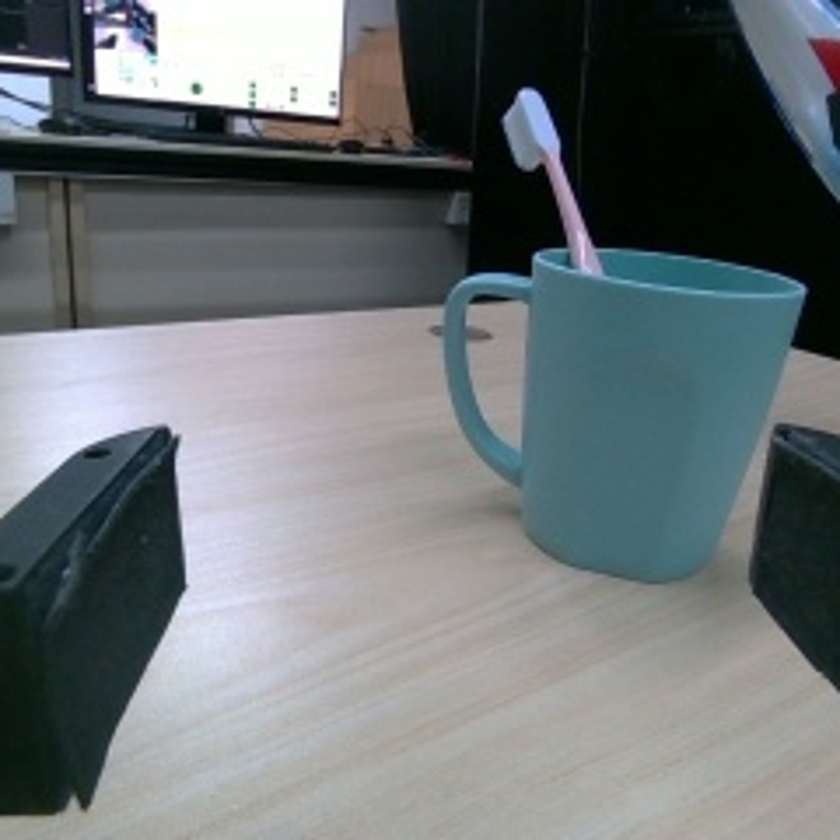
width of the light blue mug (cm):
11
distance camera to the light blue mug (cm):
22
